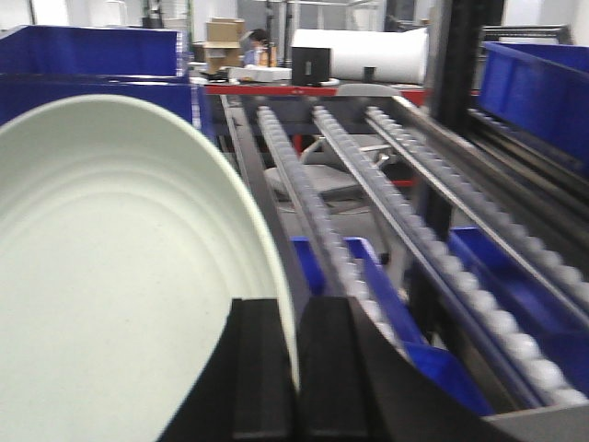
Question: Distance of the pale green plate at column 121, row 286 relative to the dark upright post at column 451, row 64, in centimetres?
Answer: 103.1 centimetres or so.

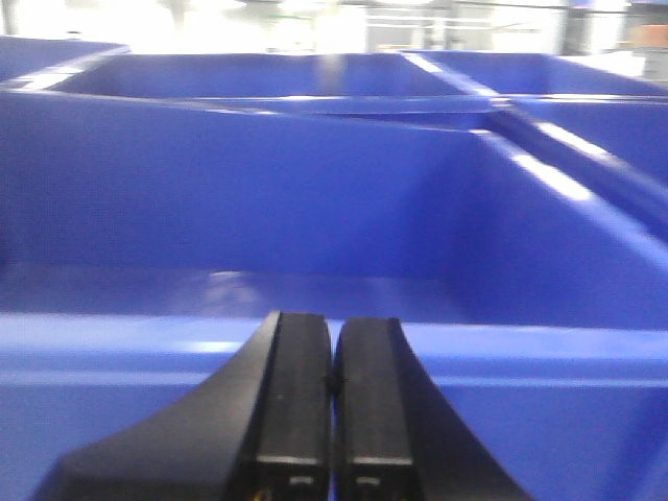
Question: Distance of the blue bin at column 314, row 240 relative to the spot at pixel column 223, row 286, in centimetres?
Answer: 9.7 centimetres or so.

